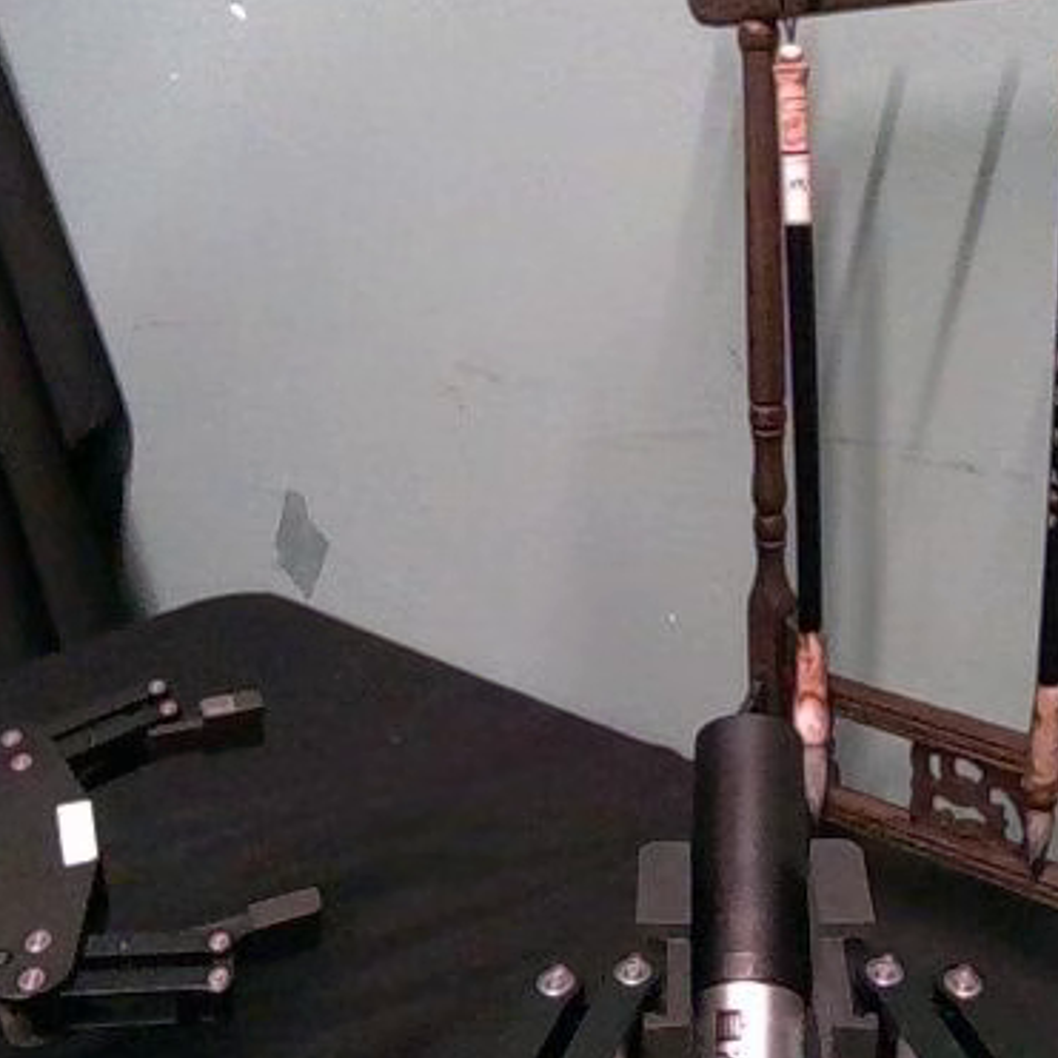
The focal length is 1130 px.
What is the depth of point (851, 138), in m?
0.400
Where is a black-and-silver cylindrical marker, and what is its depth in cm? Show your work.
Position in the image: (751, 831)
Edge pixels: (694, 909), (808, 909)
Apparent size = 808 - 694 = 114 px
True size ≈ 1.5 cm
Depth = focal length × true size / apparent size = 1130 × 1.5 / 114 = 14.9 cm
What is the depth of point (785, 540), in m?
0.396
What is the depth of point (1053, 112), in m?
0.352
